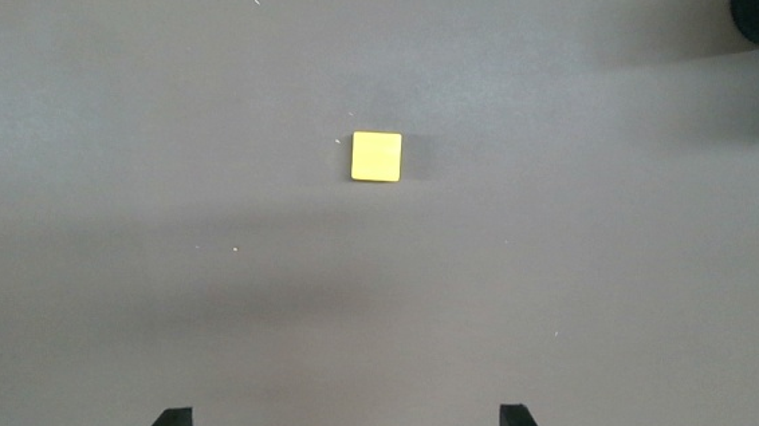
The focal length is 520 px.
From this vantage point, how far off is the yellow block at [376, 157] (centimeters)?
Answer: The distance between the lens and the yellow block at [376, 157] is 54 centimeters.
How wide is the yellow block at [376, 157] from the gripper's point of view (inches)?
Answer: From the image, the width of the yellow block at [376, 157] is estimated at 2 inches.
